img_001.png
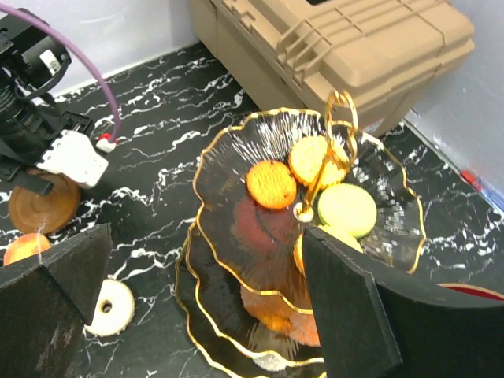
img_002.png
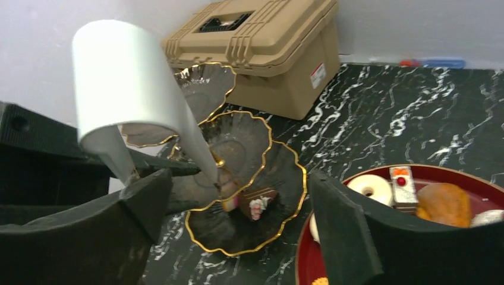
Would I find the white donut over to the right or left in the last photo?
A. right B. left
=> A.
